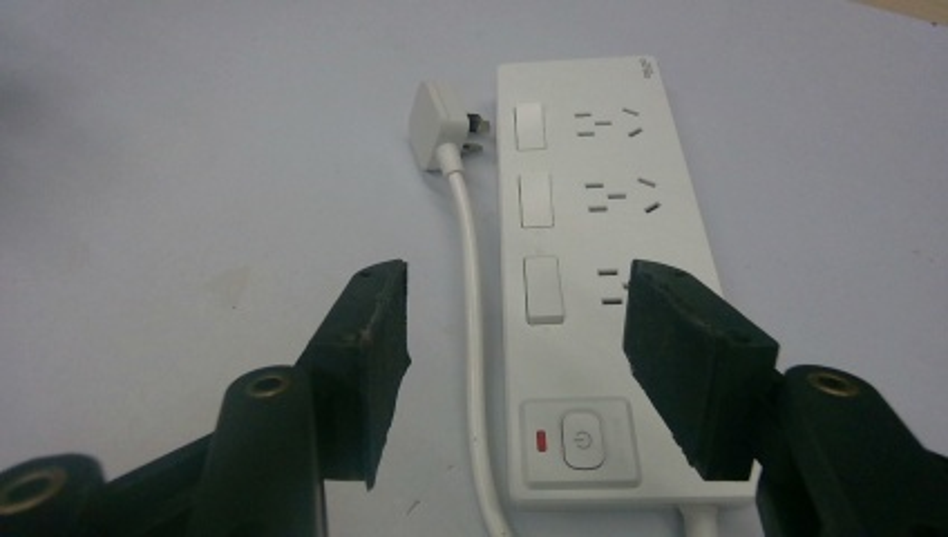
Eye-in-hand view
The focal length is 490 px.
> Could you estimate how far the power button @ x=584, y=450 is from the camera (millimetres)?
roughly 161 millimetres
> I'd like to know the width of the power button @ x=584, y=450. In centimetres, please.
roughly 1.3 centimetres
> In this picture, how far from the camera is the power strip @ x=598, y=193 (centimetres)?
roughly 21.4 centimetres
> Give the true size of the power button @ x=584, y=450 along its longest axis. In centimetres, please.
roughly 1.8 centimetres
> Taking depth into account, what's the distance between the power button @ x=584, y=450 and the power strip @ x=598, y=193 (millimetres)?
roughly 109 millimetres
